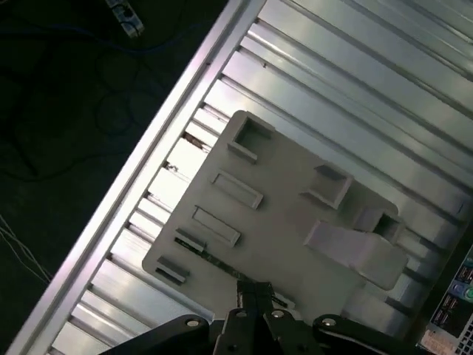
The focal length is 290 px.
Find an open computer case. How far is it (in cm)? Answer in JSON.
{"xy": [451, 310], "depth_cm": 29.8}
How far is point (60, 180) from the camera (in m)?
1.14
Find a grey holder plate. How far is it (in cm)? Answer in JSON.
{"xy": [281, 199], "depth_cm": 32.4}
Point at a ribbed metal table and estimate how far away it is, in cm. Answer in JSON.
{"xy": [355, 67], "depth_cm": 34.1}
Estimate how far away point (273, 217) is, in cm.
32.3
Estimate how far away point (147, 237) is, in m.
0.33
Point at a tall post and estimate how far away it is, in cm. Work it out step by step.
Position in the image: (355, 248)
Edges: (347, 267), (366, 232)
Apparent size = sqrt((366 - 347)^2 + (267 - 232)^2) = 40 px
Actual size: about 2.6 cm
Depth = focal length * actual size / apparent size = 290 * 2.6 / 40 = 18.9 cm
